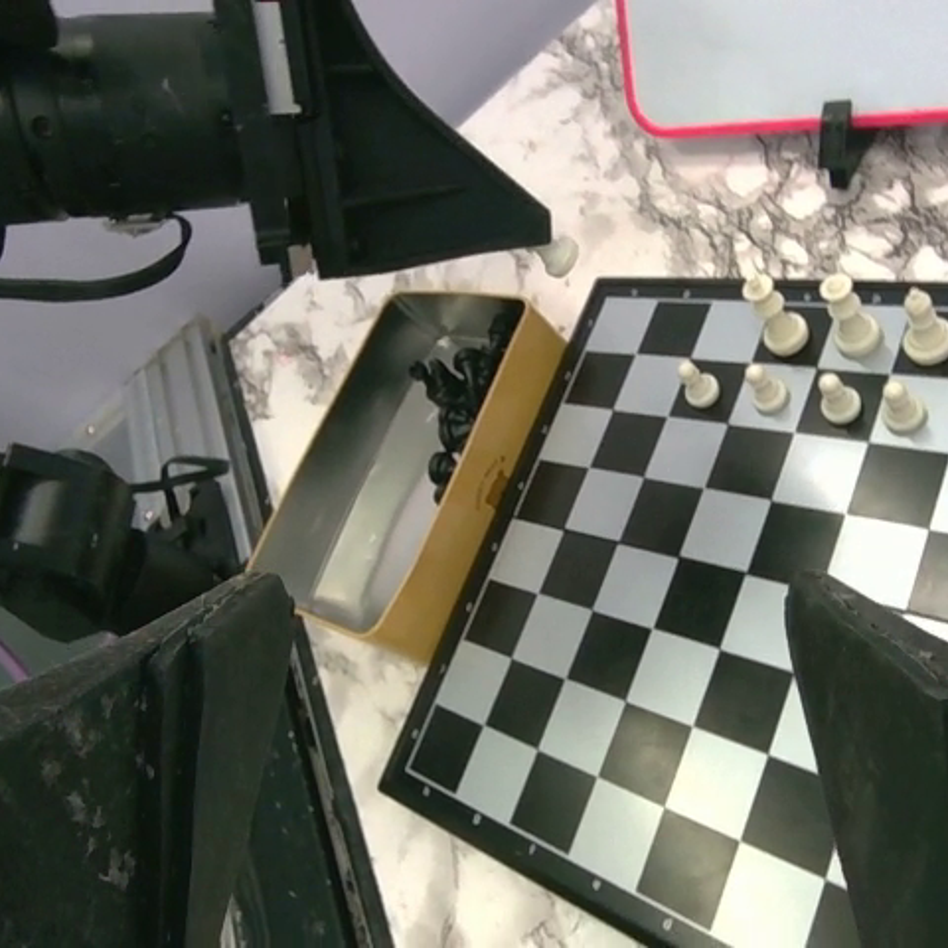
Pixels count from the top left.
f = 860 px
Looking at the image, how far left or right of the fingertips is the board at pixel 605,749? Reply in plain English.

Should be 2 centimetres right.

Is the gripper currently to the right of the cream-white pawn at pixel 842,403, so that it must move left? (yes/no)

No

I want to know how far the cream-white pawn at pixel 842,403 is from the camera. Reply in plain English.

It's roughly 35 centimetres from the lens.

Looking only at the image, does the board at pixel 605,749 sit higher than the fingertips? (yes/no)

No.

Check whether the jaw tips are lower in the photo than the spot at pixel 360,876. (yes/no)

No.

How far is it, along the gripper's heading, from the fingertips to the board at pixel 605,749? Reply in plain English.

6 centimetres or so.

